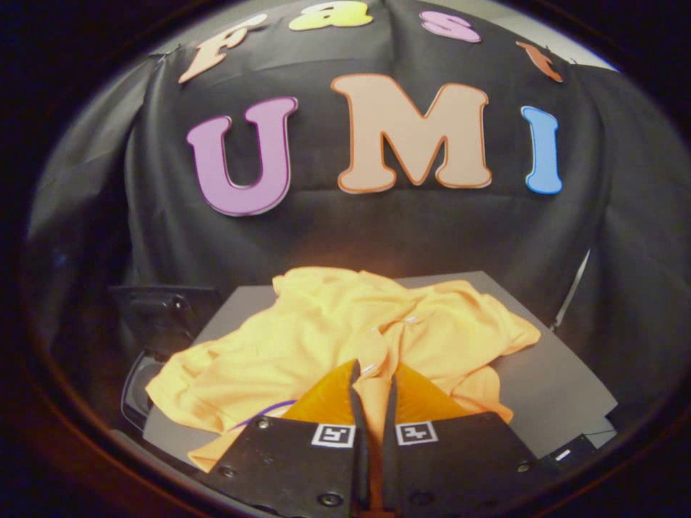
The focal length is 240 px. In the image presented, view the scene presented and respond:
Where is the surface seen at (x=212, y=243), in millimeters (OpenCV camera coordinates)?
(-352, -49, 551)

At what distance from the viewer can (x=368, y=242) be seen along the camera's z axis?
1.662 feet

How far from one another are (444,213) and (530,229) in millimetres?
260

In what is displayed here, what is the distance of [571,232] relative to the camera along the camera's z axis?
462mm

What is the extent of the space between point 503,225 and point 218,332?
0.602 metres

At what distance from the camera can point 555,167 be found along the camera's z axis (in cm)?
37.9

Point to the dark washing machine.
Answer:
(158, 324)

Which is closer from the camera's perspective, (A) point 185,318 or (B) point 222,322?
(B) point 222,322

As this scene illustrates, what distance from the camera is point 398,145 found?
1.291 ft

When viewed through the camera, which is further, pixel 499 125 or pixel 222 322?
pixel 499 125

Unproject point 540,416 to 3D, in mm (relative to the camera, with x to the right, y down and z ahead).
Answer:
(138, 135, 86)

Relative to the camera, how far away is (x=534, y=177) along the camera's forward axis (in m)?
0.399

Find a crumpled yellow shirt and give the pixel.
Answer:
[314, 337]

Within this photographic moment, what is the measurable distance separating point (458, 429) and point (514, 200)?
1.867 feet

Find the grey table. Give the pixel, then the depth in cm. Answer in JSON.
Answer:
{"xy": [558, 381], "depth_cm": 10.9}

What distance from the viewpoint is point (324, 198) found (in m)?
0.469

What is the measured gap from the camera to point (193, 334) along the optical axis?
38.9cm

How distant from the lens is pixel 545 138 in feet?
1.142

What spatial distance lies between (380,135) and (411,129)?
62 millimetres
